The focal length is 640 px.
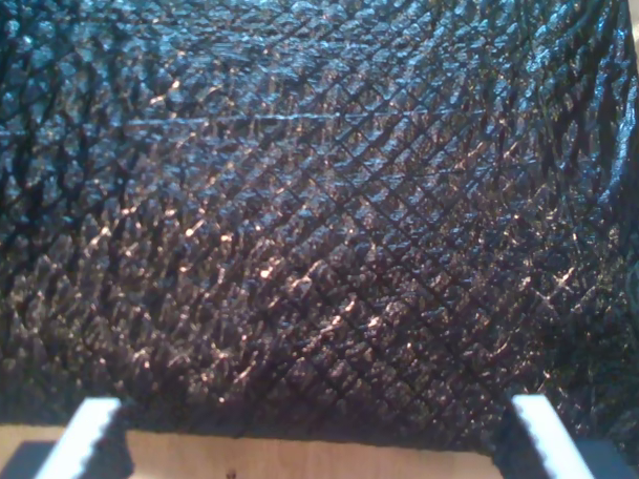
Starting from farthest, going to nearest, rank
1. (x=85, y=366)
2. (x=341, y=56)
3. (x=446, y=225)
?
(x=341, y=56) > (x=446, y=225) > (x=85, y=366)

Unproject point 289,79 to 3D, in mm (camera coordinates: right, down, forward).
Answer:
(-11, -57, 230)

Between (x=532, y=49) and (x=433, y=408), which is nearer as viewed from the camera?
(x=433, y=408)

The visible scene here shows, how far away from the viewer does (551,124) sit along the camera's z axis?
240mm

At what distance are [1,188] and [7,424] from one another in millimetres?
72

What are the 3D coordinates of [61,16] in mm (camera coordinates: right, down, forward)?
(-92, -79, 231)

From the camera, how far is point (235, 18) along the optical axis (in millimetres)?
237

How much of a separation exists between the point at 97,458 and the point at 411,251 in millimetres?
125

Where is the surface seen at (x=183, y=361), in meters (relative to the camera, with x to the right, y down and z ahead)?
(-0.041, 0.036, 0.192)

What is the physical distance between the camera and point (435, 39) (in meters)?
0.247

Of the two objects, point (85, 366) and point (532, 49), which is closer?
point (85, 366)

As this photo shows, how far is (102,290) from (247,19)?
0.368 ft

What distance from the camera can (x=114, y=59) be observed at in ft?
0.739

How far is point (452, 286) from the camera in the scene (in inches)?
8.20

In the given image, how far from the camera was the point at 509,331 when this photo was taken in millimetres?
206

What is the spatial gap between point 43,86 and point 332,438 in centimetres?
15.0

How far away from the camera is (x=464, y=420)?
20.0cm

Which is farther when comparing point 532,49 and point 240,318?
point 532,49

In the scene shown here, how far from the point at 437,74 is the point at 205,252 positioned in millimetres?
111

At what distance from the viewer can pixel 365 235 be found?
0.210 m

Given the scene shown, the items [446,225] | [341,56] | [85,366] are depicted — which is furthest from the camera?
[341,56]

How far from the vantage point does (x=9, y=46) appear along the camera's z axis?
223mm
